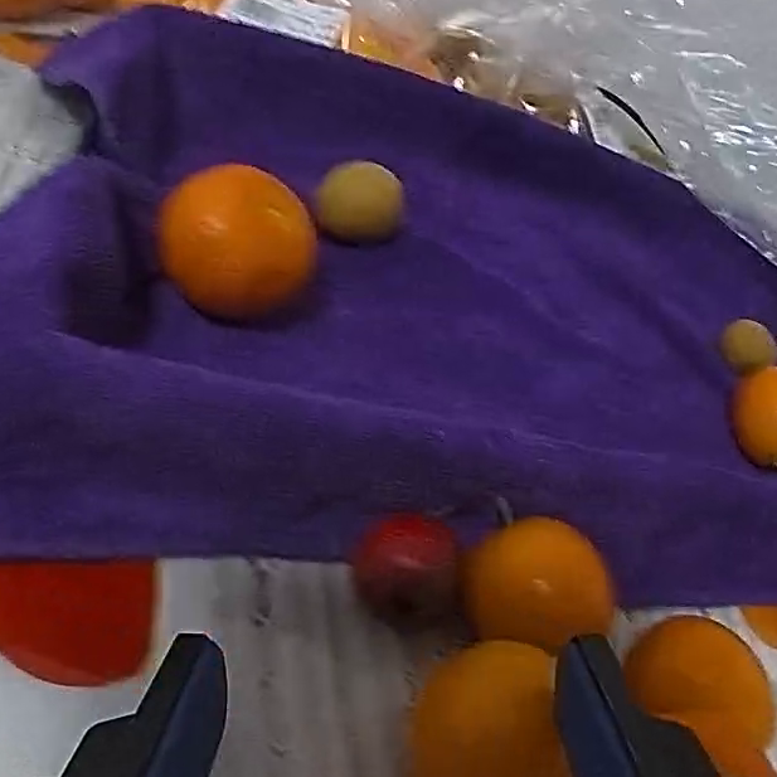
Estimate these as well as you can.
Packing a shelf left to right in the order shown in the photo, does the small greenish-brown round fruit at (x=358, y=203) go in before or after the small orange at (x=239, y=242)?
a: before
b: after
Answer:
b: after
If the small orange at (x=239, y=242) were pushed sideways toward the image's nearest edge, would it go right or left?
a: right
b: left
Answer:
b: left
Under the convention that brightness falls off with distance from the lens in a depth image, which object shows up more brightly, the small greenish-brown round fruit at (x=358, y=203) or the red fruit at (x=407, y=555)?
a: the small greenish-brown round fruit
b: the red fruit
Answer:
b: the red fruit
